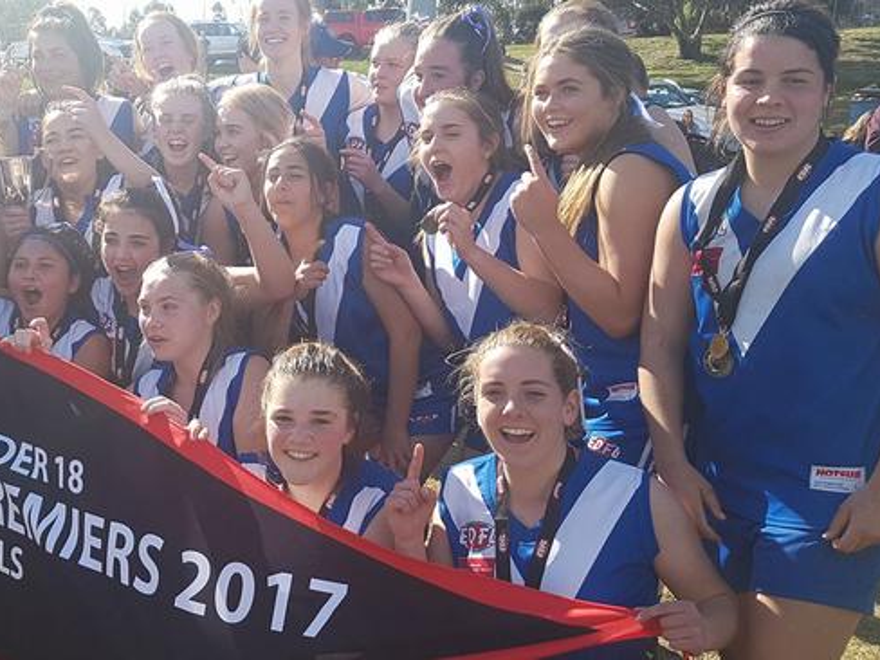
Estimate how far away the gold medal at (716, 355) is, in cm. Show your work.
Edges: (718, 332), (718, 377)
Actual span ≈ 12.1 cm
Span in the image = 377 − 332 = 45 px
Focal length ≈ 1050 px
Depth = focal length × actual span / span in the image = 1050 × 12.1 / 45 = 282.3 cm
